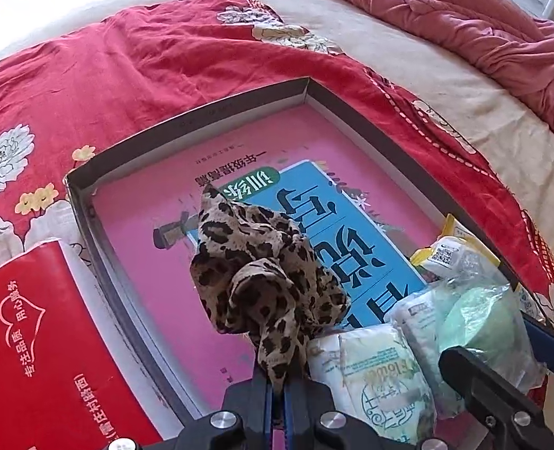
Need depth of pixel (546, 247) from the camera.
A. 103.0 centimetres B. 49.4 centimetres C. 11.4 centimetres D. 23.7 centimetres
D
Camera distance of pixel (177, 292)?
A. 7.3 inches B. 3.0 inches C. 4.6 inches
A
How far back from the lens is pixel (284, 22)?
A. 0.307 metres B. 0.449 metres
B
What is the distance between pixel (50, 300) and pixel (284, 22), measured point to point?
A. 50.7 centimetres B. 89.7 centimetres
A
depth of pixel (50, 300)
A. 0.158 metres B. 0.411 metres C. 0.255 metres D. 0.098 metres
D
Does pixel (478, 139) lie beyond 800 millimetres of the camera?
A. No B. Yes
A
